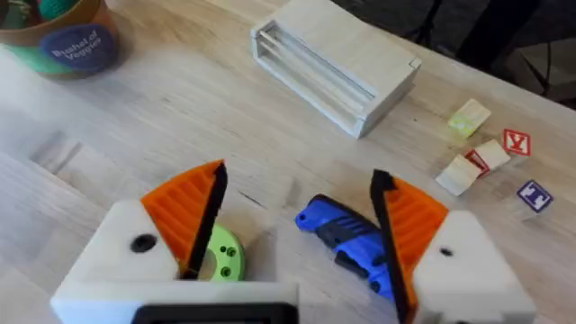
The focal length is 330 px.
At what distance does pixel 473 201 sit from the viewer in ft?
1.220

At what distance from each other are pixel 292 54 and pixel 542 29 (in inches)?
73.14

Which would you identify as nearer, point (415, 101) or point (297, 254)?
point (297, 254)

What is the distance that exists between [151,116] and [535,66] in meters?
1.629

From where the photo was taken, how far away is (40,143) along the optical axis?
39.4cm

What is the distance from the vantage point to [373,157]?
1.291ft

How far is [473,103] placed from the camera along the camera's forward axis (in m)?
0.394

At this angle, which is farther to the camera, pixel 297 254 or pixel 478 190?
pixel 478 190

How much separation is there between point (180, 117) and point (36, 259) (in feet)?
0.695

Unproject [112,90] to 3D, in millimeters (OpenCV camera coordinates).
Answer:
(-235, -87, 429)

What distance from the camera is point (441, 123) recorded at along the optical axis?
41.6cm

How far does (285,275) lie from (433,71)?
13.12 inches

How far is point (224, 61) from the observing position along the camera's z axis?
0.454m

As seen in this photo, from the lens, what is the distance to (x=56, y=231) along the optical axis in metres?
0.350

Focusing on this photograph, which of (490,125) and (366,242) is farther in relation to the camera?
(490,125)

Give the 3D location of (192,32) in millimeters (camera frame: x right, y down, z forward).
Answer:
(-144, -180, 476)

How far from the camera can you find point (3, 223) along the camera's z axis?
0.352 meters

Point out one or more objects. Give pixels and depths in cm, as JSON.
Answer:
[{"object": "blue screwdriver", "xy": [350, 242], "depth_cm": 31.4}, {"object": "bucket", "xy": [58, 32], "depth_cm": 36.0}, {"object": "yellow-green disc", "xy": [220, 256], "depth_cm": 32.3}, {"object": "pale wooden box", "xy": [333, 62], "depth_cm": 39.1}]
